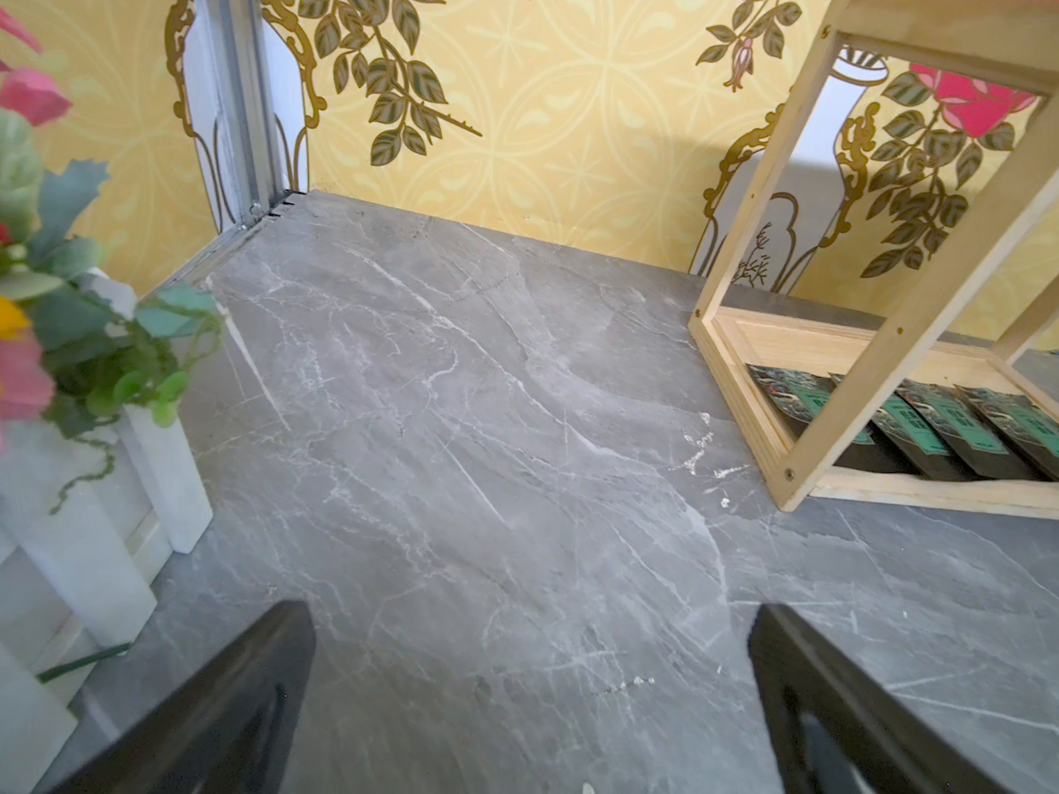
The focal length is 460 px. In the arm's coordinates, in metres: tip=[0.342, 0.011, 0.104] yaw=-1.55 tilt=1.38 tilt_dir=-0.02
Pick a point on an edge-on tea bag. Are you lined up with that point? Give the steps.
Edge-on tea bag: pixel (978, 445)
Spot straight below the gripper: (467, 778)
Error right in the image ≈ 0.330 m
Error up in the image ≈ 0.170 m
Image right, in the arm's axes = (cos(yaw), sin(yaw)) = (cos(-1.55), sin(-1.55)) = (0.021, -1.000)
Image up, in the arm's axes = (-sin(yaw), cos(yaw)) = (1.000, 0.021)
Move = error right × image right + error up × image up = 0.330 × (0.021, -1.000) + 0.170 × (1.000, 0.021) = (0.177, -0.326) m
Target = tip + move = (0.342, 0.011) + (0.177, -0.326) = (0.519, -0.315) m
Length of the move = √(0.177² + (-0.326)²) = 0.371 m
Lined up (within 0.02 m)? 0.371 ≥ 0.02, so no
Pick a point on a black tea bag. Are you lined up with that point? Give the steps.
Black tea bag: pixel (1053, 449)
Spot straight below the gripper: (467, 778)
Error right in the image ≈ 0.399 m
Error up in the image ≈ 0.179 m
Image right, in the arm's axes = (cos(yaw), sin(yaw)) = (cos(-1.55), sin(-1.55)) = (0.021, -1.000)
Image up, in the arm's axes = (-sin(yaw), cos(yaw)) = (1.000, 0.021)
Move = error right × image right + error up × image up = 0.399 × (0.021, -1.000) + 0.179 × (1.000, 0.021) = (0.187, -0.395) m
Target = tip + move = (0.342, 0.011) + (0.187, -0.395) = (0.529, -0.384) m
Length of the move = √(0.187² + (-0.395)²) = 0.437 m
Lined up (within 0.02 m)? 0.437 ≥ 0.02, so no
